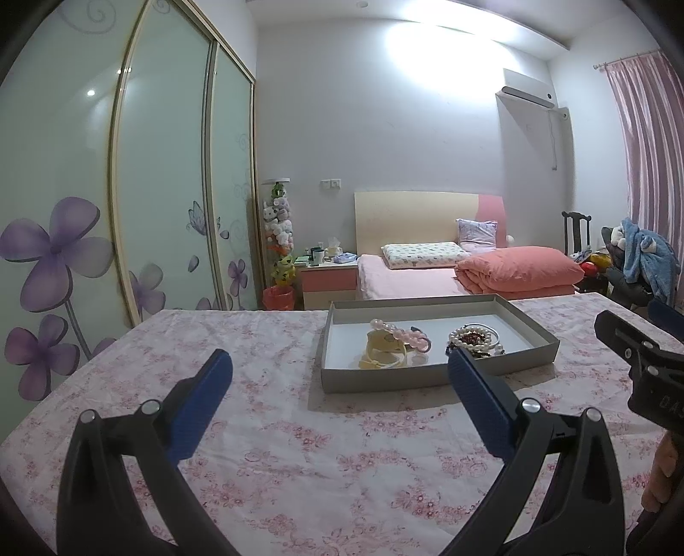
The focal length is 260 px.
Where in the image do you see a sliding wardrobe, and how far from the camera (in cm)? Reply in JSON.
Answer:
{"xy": [128, 192], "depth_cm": 73.0}

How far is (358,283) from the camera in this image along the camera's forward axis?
6.357 feet

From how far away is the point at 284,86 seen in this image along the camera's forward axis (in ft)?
6.35

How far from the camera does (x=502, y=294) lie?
1130mm

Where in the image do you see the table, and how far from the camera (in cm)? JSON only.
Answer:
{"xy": [299, 449], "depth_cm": 20.0}

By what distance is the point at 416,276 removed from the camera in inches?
66.31

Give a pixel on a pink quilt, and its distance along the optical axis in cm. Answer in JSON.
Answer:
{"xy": [517, 269], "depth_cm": 110.7}

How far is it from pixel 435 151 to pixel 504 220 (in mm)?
932

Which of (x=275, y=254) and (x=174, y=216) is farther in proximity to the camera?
(x=275, y=254)

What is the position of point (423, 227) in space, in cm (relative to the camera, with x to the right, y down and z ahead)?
(71.8, -45.3, 220.2)

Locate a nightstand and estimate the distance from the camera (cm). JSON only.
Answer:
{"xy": [329, 278], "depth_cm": 205.0}

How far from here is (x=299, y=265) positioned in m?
2.02

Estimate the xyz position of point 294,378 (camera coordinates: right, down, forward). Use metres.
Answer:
(-0.058, 0.124, 0.307)

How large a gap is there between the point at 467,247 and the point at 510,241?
0.63m

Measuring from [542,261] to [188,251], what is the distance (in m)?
1.90

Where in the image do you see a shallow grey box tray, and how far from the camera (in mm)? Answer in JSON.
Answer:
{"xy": [428, 376], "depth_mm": 267}

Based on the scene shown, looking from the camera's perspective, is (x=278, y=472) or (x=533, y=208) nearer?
(x=278, y=472)

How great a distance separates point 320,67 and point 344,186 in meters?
1.25

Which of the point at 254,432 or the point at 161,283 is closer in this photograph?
the point at 254,432

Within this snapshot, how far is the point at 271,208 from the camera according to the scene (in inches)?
80.67

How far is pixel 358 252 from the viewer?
227.3cm

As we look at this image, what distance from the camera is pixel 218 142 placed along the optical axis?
1432 mm

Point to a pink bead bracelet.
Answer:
(396,330)
